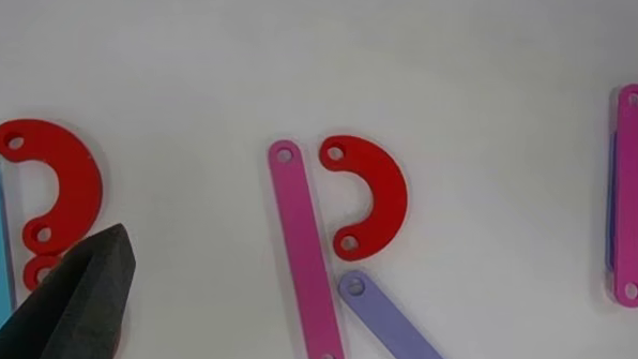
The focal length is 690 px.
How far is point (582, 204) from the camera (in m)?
0.398
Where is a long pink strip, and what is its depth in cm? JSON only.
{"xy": [634, 96], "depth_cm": 40.3}
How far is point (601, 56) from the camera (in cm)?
41.5
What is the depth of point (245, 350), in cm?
36.0
